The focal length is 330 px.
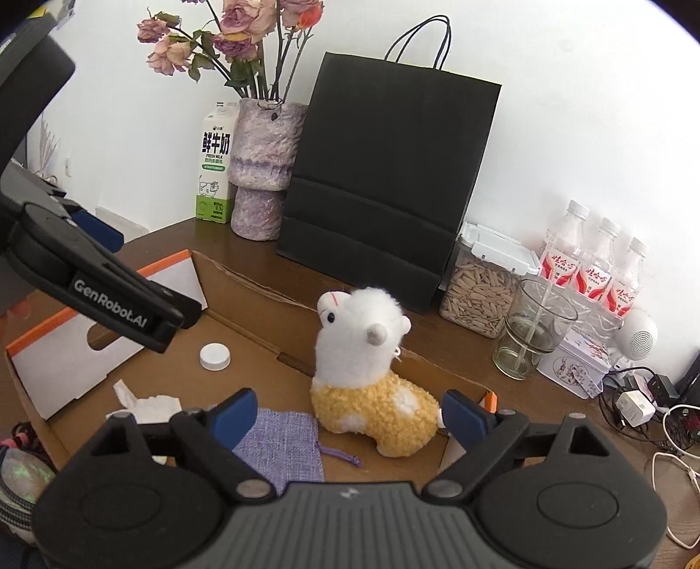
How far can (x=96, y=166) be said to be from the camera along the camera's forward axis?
833 mm

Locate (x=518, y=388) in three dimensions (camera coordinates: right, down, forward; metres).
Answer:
(0.209, 0.090, 0.362)

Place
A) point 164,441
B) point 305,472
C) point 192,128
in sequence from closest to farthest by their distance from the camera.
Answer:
point 164,441 → point 305,472 → point 192,128

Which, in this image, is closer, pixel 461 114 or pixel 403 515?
pixel 403 515

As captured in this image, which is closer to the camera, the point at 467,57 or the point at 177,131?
the point at 467,57

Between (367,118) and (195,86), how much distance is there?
50.3 centimetres

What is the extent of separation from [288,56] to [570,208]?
485 mm

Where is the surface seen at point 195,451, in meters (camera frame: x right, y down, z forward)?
(-0.037, 0.032, 0.066)

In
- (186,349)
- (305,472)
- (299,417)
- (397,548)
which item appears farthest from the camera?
(186,349)

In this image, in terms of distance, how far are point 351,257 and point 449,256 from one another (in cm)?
13.7

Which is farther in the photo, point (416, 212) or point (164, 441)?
point (416, 212)

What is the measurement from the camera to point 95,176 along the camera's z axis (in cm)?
85.8

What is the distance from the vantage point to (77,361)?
8.07 inches

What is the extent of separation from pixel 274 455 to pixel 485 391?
0.564 ft

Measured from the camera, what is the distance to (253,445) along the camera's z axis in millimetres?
223

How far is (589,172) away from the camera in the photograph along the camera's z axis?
0.355 meters

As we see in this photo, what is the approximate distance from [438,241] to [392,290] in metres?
0.098

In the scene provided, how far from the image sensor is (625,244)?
1.178 feet

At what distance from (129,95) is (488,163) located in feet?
3.268

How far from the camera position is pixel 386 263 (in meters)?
0.444

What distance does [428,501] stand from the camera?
53 mm

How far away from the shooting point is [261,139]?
428 mm

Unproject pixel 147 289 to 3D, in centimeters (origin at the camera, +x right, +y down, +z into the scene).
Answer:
(-9.3, -1.2, 12.8)
